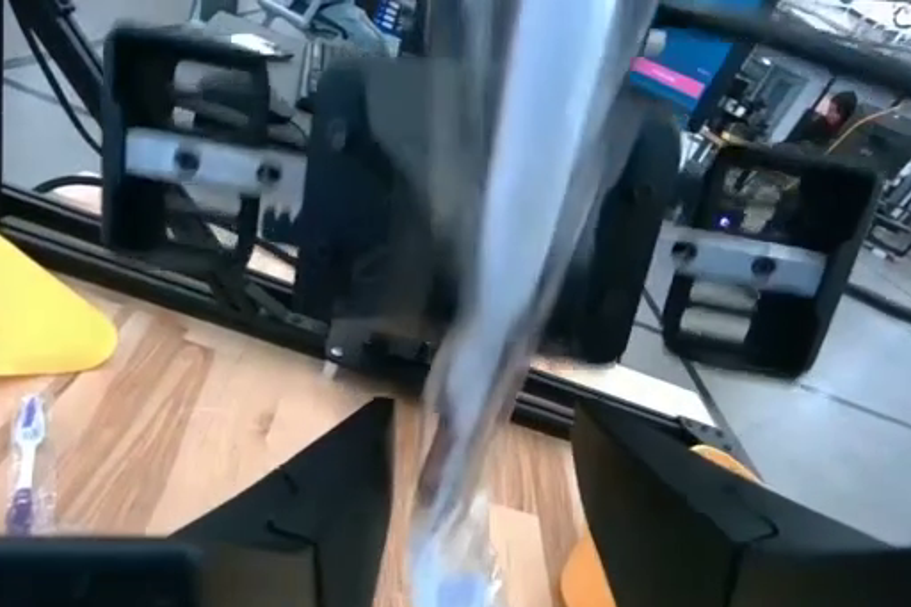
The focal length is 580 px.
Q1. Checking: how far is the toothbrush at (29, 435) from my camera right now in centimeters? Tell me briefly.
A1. Approximately 34.3 cm.

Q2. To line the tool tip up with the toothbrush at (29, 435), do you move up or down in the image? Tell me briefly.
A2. I'd say down.

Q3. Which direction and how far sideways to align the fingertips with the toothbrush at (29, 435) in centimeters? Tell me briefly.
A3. It comes to 25.1 cm left.

